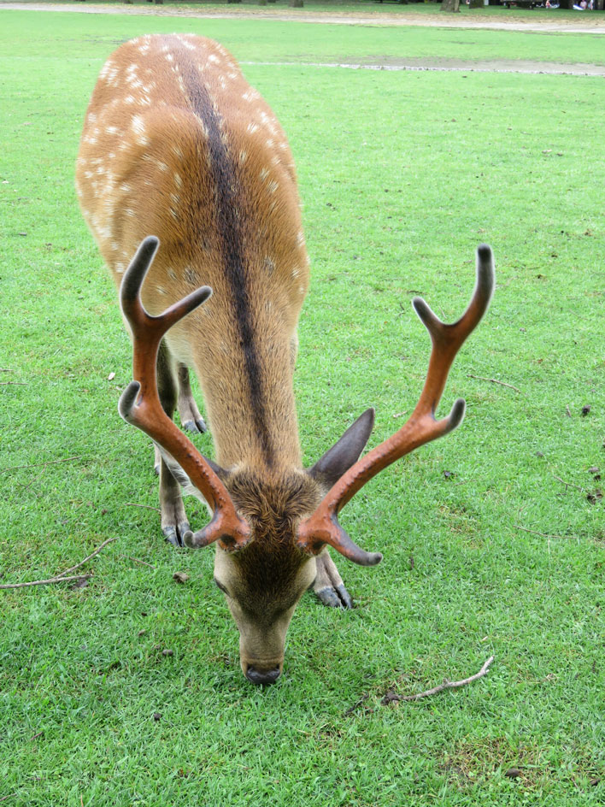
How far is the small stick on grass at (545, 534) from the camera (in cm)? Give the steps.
Edge pixels: (513, 526), (579, 537)
Actual span ≈ 32.7 cm
Span in pixels = √((579 − 513)² + (537 − 526)²) = 67 px
Focal length ≈ 730 px
Depth = focal length × actual span / span in pixels = 730 × 32.7 / 67 = 356.3 cm
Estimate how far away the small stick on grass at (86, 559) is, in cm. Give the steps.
Edge pixels: (58, 577), (116, 537)
Actual span ≈ 32.3 cm
Span in pixels = √((116 − 58)² + (577 − 537)²) = 70 px
Depth = focal length × actual span / span in pixels = 730 × 32.3 / 70 = 336.8 cm
